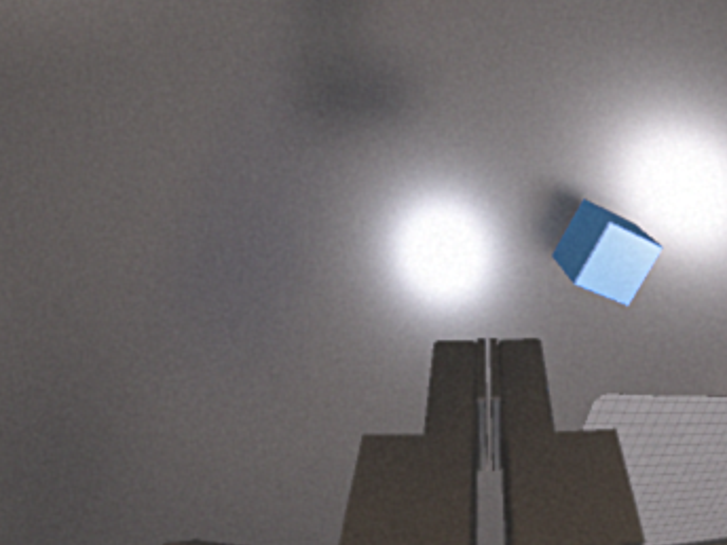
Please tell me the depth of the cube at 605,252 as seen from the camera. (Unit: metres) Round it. 0.30 metres
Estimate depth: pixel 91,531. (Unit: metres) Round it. 0.41 metres
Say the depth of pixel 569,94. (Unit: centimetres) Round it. 30 centimetres
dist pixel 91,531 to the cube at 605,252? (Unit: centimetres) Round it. 39 centimetres
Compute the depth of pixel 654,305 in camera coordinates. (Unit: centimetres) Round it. 35 centimetres
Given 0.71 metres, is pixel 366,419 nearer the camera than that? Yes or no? Yes
